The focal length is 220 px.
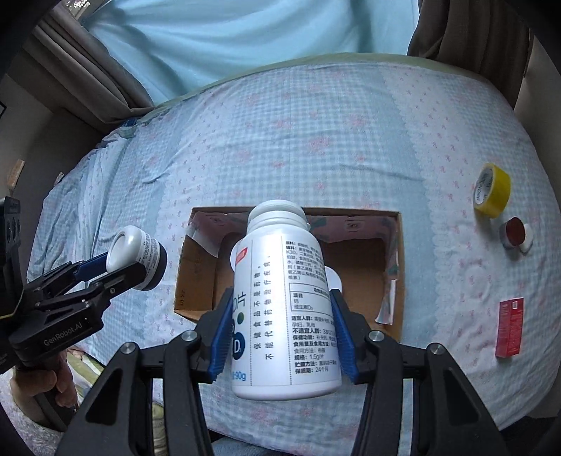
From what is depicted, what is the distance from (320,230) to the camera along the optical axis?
31.0cm

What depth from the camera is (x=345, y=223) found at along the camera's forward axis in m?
0.281

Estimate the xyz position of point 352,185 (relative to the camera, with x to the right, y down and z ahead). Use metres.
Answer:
(0.128, -0.098, 0.361)

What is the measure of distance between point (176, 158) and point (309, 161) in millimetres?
379

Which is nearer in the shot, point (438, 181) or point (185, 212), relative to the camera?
point (438, 181)

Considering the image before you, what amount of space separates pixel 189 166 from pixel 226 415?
22.61 inches

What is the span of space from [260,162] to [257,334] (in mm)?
410

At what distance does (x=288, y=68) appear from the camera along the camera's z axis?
498 millimetres

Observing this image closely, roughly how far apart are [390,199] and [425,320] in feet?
0.703

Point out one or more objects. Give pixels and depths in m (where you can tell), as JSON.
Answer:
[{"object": "tall white pill bottle", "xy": [284, 301], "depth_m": 0.073}, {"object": "yellow tape roll", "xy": [491, 191]}, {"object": "red-lidded pot", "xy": [513, 231]}, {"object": "red packet", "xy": [510, 326]}]

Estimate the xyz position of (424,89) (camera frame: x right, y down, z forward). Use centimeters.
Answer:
(37.1, -39.0, 35.7)

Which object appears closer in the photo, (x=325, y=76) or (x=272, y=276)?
(x=272, y=276)

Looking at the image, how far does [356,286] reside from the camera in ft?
1.034

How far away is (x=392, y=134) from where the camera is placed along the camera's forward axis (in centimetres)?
35.9

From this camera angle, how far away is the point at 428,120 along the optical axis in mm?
340

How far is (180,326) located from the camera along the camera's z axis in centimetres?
38.5

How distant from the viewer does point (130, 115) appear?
709mm

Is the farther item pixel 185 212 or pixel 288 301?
pixel 185 212
